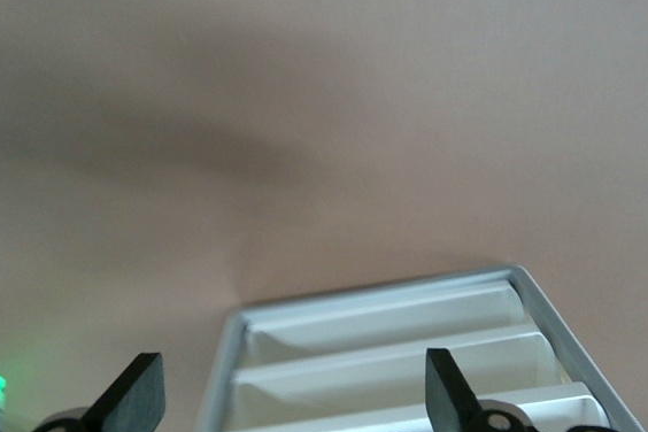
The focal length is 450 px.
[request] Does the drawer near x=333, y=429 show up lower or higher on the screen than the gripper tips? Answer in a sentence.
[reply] The drawer near x=333, y=429 is lower in the frame.
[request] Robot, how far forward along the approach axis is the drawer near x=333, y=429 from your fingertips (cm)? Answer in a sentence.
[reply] Looking down the gripper's axis, the fingertips are behind the drawer near x=333, y=429 by 12.7 cm.
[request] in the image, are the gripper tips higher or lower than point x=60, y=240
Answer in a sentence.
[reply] The gripper tips are lower in the image.
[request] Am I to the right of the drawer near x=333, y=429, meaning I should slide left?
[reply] no
